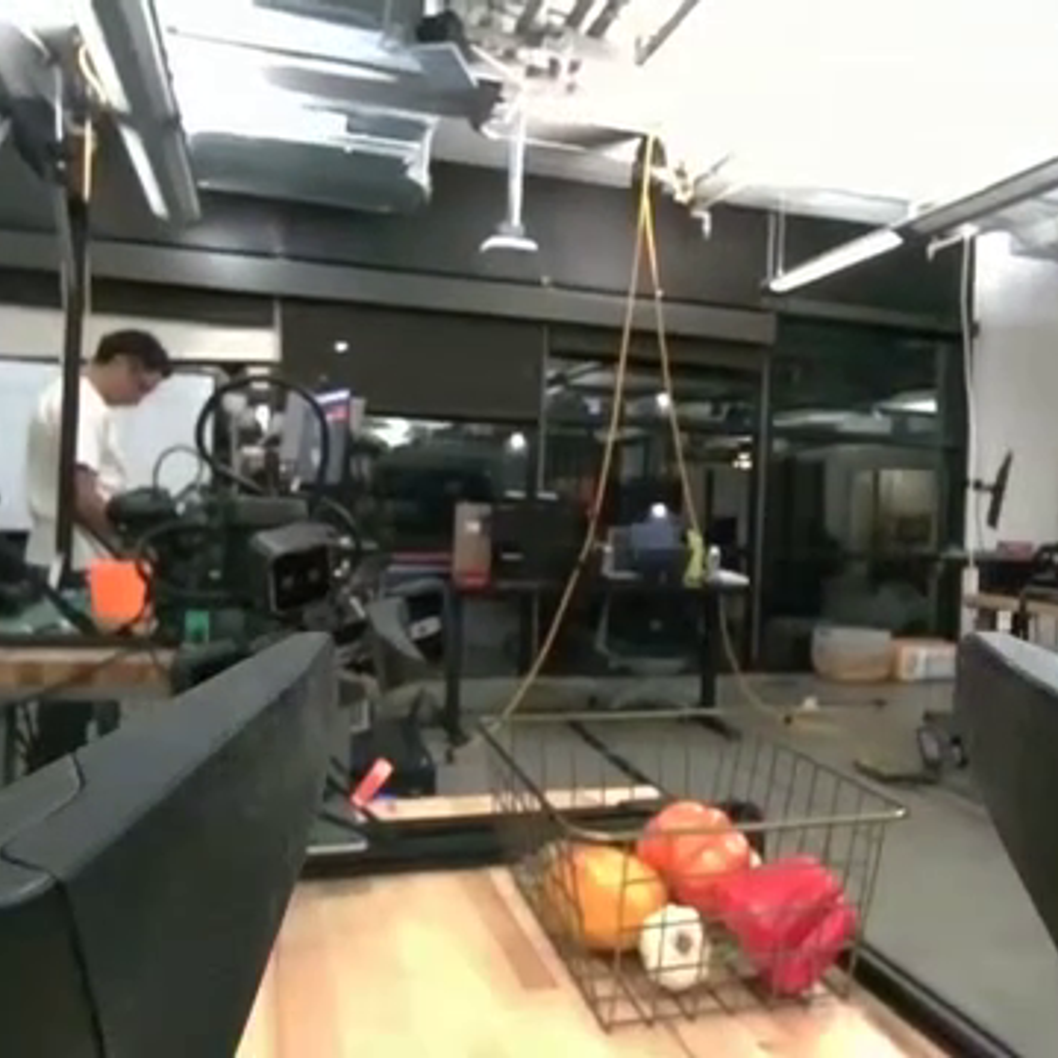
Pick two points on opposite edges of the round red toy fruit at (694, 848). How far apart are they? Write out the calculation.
Physical size ~ 6.1 cm
Endpoints: (663, 878), (727, 818)
Apparent size = sqrt((727 - 663)**2 + (878 - 818)**2) = 88 px
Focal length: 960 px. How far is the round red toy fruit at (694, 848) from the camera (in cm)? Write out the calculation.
Distance from the camera = focal length * physical size / apparent size = 960 * 6.1 / 88 = 66.5 cm
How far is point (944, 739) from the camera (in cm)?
416.6
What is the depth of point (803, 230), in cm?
520.0
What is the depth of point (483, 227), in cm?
464.1
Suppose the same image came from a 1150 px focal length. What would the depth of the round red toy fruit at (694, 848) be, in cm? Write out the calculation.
Distance from the camera = focal length * physical size / apparent size = 1150 * 6.1 / 88 = 79.7 cm
